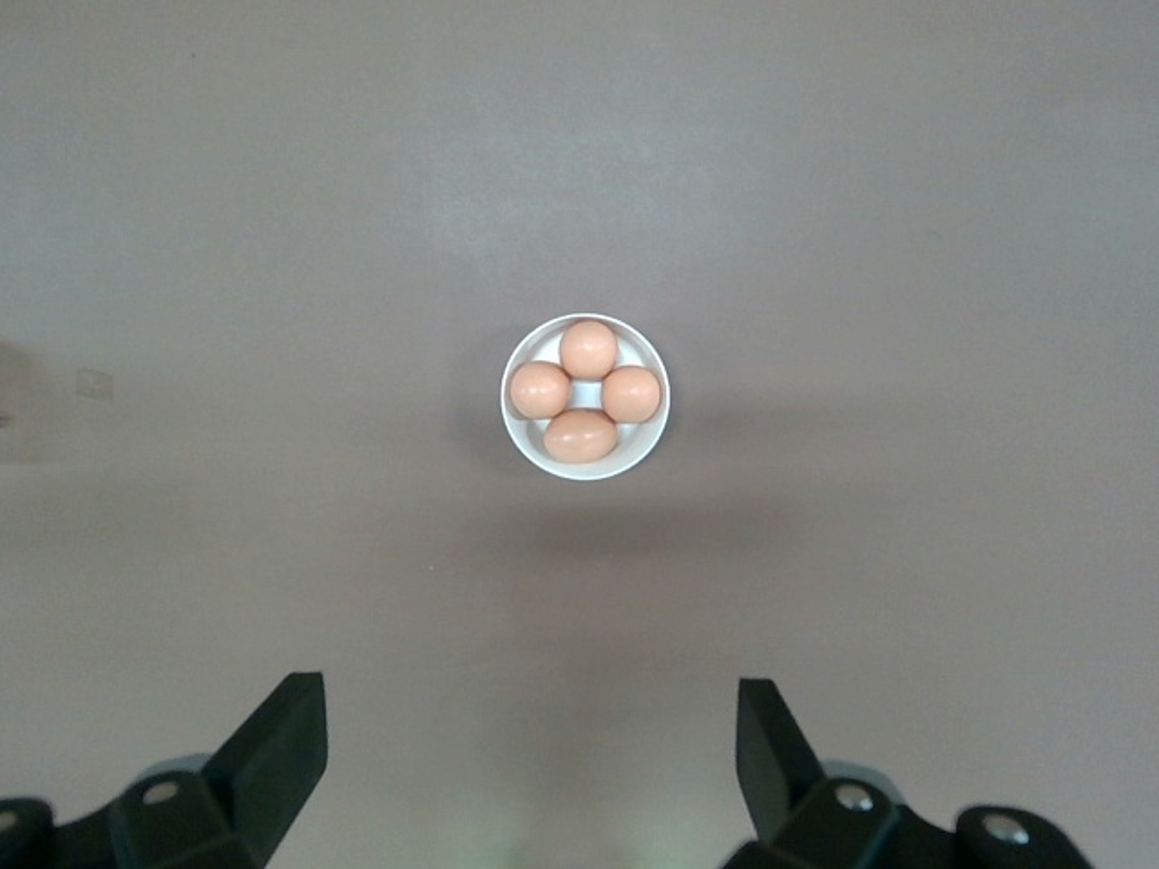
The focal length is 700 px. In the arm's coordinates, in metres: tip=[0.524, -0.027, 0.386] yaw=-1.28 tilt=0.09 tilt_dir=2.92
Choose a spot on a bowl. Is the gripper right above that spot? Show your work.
Bowl: at (584, 397)
Where the gripper would land: (584, 428)
Offset right in the image ~ -0.001 m
Offset up in the image ~ 0.018 m
Image right, in the arm's axes = (cos(yaw), sin(yaw)) = (cos(-1.28), sin(-1.28)) = (0.287, -0.958)
Image up, in the arm's axes = (-sin(yaw), cos(yaw)) = (0.958, 0.287)
Move = offset right * image right + offset up * image up = -0.001 * (0.287, -0.958) + 0.018 * (0.958, 0.287) = (0.017, 0.006) m
Target = tip + move = (0.524, -0.027) + (0.017, 0.006) = (0.541, -0.021) m
Distance to move = sqrt(0.017**2 + 0.006**2) = 0.018 m
Lined up (within 0.02 m)? 0.018 < 0.02, so yes
